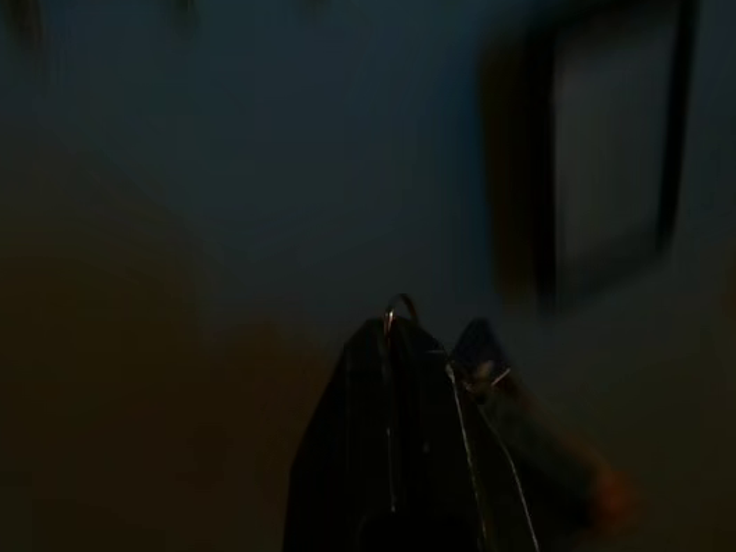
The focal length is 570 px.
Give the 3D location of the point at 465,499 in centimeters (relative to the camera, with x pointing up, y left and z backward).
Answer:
(-2.7, -1.1, -6.8)

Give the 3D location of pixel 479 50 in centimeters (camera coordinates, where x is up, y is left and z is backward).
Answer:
(6.5, -3.2, -16.2)

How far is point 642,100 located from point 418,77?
0.231 ft

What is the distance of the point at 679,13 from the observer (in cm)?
16.6

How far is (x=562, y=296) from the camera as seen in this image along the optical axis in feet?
0.670

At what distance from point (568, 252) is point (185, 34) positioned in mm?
134

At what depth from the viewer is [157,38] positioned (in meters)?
0.134

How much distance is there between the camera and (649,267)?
0.210 meters

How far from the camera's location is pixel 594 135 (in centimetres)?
17.3

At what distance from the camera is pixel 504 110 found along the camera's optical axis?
0.566ft

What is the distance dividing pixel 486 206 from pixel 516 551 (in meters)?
0.136

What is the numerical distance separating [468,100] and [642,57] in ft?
0.173

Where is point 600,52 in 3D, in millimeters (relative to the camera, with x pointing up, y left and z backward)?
(65, -67, -164)

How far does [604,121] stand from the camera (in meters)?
0.172

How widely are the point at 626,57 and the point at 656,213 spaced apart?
57 millimetres

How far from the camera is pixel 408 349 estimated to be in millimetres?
92

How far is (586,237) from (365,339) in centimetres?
12.0

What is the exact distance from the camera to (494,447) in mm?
75
